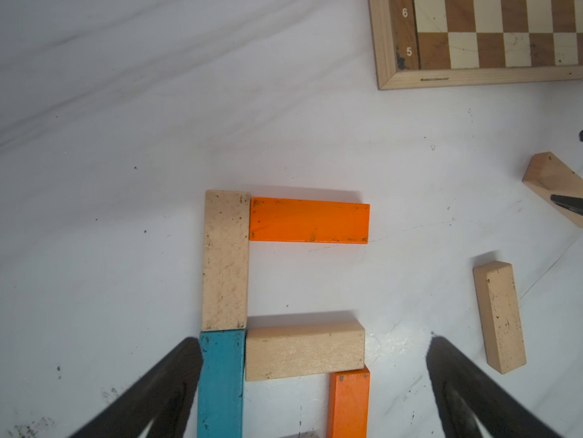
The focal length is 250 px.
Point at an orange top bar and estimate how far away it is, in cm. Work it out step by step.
Location: (308, 219)
Edge pixels: (250, 219), (368, 223)
Apparent size = √((368 - 250)² + (223 - 219)²) = 118 px
Actual size ≈ 8.8 cm
Depth = focal length × actual size / apparent size = 250 × 8.8 / 118 = 18.6 cm
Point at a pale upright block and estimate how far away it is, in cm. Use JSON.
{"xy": [225, 260], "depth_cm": 16.7}
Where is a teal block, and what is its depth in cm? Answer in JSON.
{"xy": [221, 382], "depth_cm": 16.7}
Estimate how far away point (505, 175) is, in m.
0.230
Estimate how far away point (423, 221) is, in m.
0.214
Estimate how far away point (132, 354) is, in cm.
16.9
